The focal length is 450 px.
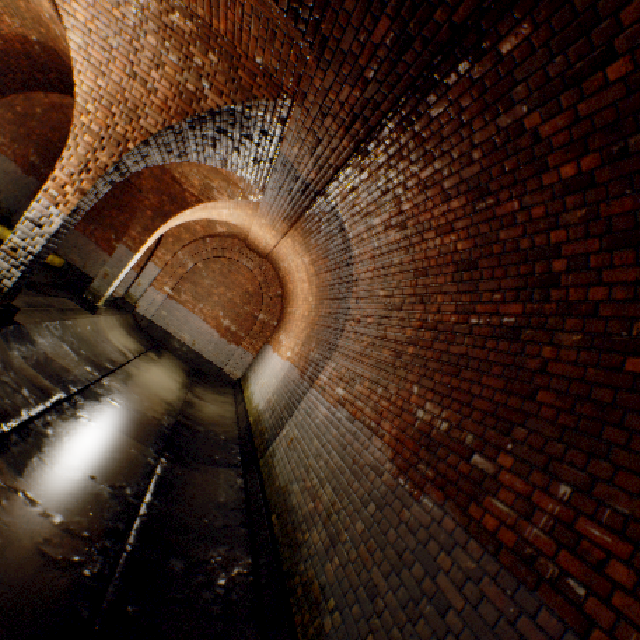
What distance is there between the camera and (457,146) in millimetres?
3675

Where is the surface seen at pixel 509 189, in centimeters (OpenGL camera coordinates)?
(134, 94, -333)

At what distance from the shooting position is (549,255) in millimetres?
3055

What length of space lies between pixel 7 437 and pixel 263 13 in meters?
5.00

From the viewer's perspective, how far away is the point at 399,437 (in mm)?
4226

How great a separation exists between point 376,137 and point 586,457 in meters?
3.47

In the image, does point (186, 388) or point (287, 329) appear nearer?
point (186, 388)

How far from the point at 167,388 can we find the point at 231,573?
23.8 ft

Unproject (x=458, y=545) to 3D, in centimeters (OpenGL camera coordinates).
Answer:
(85, -140, -286)

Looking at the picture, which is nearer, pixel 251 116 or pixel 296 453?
pixel 251 116

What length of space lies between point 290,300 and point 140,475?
8.88m

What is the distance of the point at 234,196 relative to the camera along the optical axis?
33.1 feet

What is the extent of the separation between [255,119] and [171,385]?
799 cm

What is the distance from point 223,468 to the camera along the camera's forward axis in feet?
24.4

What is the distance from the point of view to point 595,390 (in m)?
2.57

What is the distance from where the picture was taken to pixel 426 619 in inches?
107

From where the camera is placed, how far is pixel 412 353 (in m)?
4.87

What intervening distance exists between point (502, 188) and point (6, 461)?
16.9ft

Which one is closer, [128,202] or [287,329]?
[287,329]

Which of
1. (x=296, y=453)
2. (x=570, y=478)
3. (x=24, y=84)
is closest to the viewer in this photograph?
(x=570, y=478)

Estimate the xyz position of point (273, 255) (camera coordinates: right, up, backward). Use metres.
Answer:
(-1.56, 2.10, -14.51)

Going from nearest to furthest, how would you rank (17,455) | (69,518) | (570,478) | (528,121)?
1. (570,478)
2. (528,121)
3. (69,518)
4. (17,455)

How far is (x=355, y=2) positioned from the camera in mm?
3069
